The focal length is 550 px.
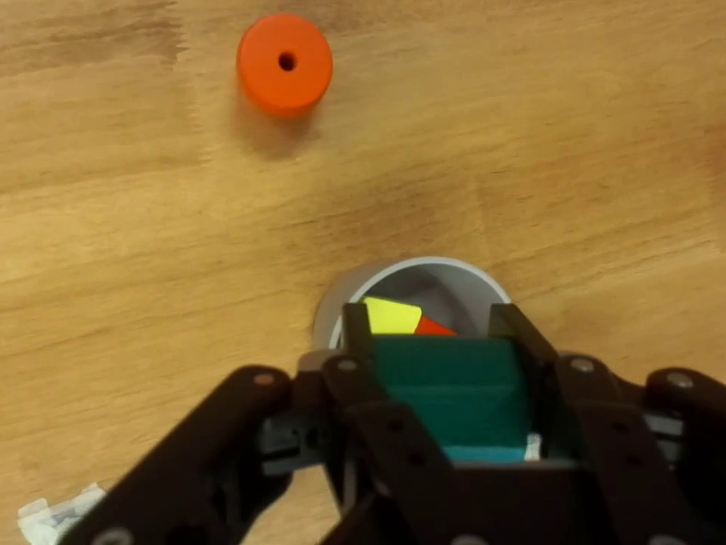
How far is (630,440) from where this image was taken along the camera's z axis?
0.314 ft

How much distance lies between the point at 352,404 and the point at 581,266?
246 mm

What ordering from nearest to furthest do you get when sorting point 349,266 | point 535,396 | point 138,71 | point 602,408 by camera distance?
point 602,408
point 535,396
point 138,71
point 349,266

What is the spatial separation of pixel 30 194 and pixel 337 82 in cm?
14.5

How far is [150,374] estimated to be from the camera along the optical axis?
9.95 inches

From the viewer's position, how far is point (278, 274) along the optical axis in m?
0.27

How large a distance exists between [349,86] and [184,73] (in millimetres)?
76

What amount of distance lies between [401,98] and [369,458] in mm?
217

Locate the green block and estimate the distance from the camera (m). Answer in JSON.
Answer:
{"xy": [451, 402], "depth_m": 0.139}

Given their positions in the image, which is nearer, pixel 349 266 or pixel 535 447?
pixel 535 447

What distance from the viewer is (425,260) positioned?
226 mm

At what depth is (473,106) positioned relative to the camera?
0.28 meters

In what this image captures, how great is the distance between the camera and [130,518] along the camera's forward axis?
0.261ft

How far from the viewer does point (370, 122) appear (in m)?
0.27

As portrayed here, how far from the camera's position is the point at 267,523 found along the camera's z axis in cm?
28.1

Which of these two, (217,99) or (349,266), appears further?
(349,266)

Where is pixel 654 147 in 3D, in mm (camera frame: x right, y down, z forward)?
(162, -70, 322)

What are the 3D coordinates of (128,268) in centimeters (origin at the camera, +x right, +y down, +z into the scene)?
(-10.6, -0.2, 24.4)

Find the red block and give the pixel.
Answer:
[432,327]
